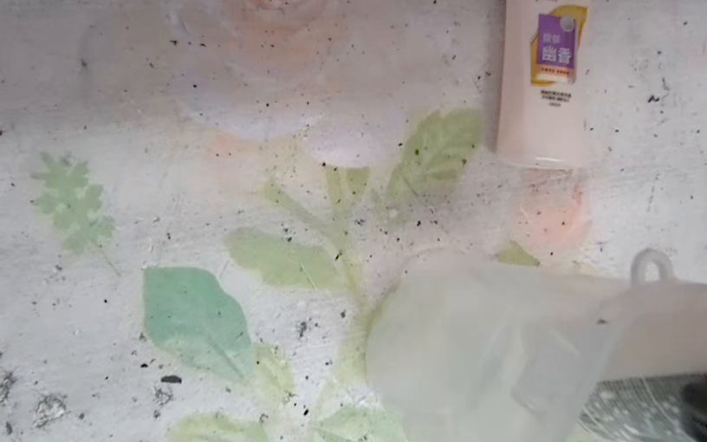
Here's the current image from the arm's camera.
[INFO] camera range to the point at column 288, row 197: 0.238 metres.
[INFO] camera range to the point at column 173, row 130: 0.227 metres.
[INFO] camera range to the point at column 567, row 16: 0.235 metres.
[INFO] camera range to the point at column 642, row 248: 0.280 metres.
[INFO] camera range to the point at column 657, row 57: 0.278 metres.
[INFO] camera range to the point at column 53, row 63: 0.216 metres.
